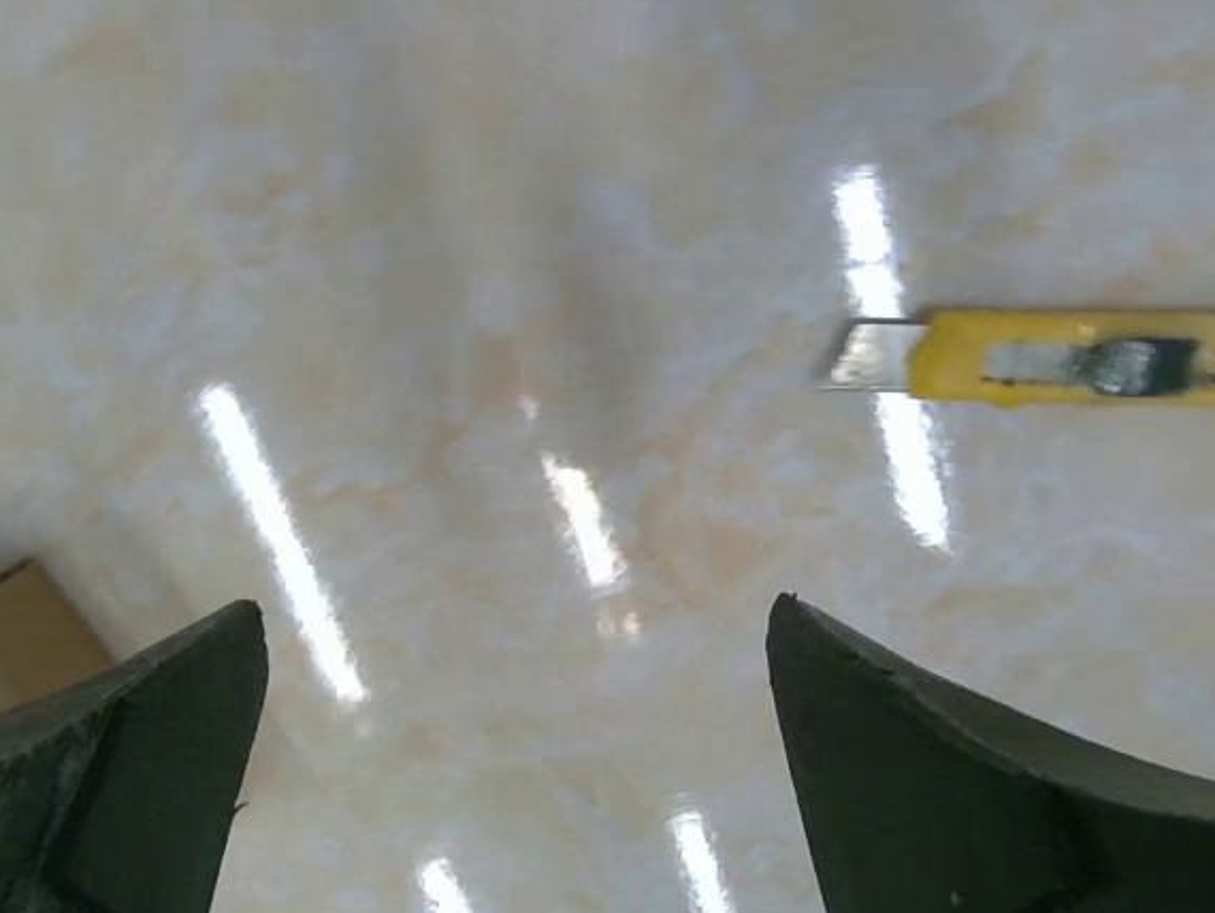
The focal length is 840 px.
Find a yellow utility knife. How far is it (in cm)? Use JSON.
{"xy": [990, 357], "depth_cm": 21.0}
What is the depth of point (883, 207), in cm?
20.8
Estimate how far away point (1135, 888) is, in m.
0.058
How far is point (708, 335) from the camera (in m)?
0.223
